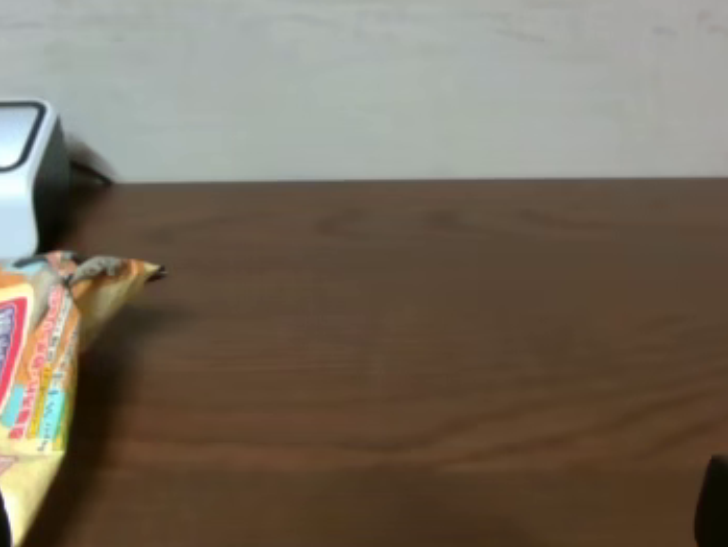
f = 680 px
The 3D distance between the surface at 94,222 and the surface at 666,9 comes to 49 cm.
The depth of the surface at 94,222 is 54 cm.
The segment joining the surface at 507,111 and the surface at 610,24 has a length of 10 cm.
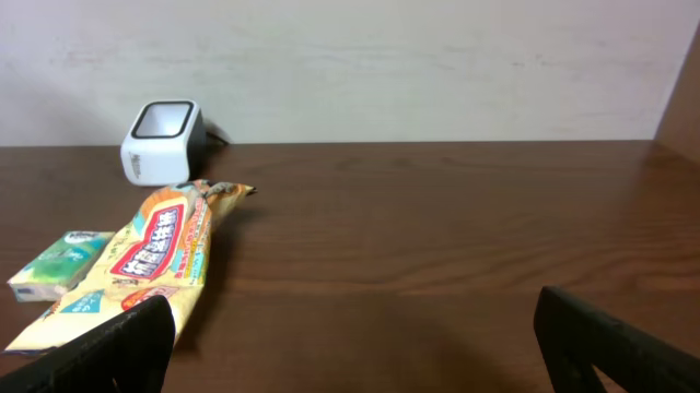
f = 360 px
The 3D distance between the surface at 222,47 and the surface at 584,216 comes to 54 cm.
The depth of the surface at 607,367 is 7 cm.
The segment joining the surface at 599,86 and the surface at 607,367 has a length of 64 cm.
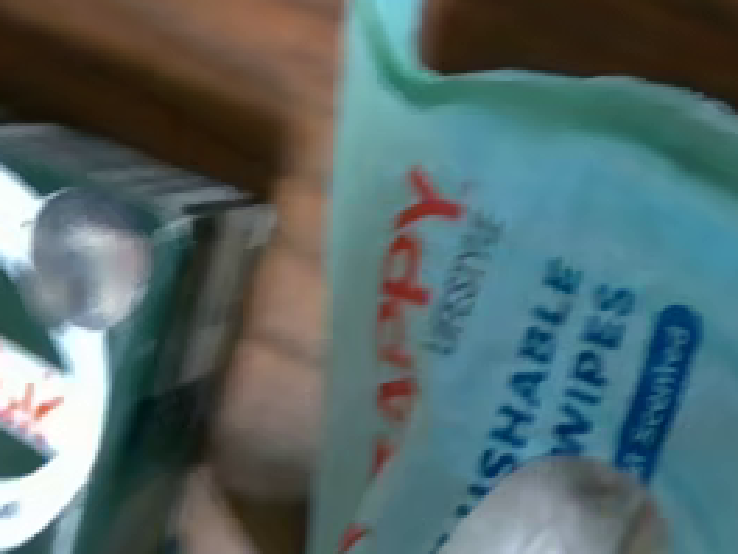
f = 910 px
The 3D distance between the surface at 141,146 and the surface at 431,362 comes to 7 cm.
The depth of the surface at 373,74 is 10 cm.
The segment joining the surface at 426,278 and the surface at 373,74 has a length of 2 cm.
